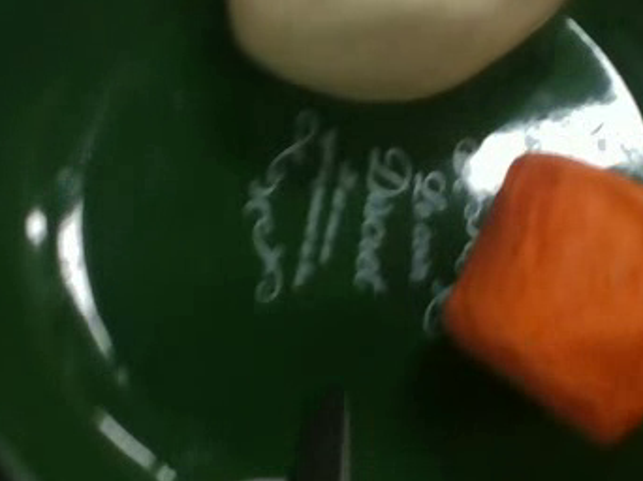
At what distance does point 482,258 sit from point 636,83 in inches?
3.61

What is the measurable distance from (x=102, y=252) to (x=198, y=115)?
46 mm

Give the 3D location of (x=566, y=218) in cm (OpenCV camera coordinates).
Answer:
(5.3, -0.5, 24.4)

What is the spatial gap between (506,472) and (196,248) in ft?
0.329

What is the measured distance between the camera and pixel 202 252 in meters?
0.307

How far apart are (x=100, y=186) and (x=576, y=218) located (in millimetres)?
134

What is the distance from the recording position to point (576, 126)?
12.32 inches

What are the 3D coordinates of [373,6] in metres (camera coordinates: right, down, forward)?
(0.012, -0.055, 0.267)

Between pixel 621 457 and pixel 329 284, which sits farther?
pixel 329 284

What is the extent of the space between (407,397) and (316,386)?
0.077 ft

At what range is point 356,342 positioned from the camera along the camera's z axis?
0.298 metres

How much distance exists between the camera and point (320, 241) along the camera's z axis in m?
0.307

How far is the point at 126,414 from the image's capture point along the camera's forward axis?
293mm

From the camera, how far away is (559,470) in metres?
0.281

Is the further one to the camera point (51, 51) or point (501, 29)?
point (51, 51)

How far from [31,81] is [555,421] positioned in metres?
0.166

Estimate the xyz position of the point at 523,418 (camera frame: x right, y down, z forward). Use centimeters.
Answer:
(5.2, 4.6, 28.9)

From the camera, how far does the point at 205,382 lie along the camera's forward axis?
0.971 ft

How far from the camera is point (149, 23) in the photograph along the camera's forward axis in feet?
1.067

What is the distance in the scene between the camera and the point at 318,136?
0.316 meters

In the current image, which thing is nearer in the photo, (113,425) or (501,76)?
(113,425)
